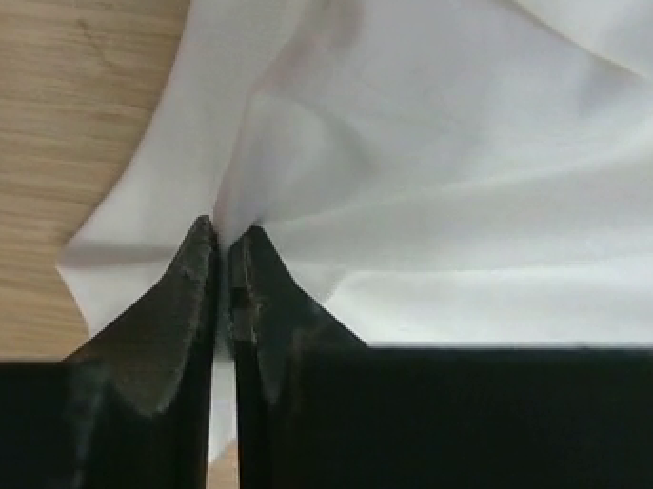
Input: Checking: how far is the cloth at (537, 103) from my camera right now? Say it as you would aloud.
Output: Fourteen centimetres
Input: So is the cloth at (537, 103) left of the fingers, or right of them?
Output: Right
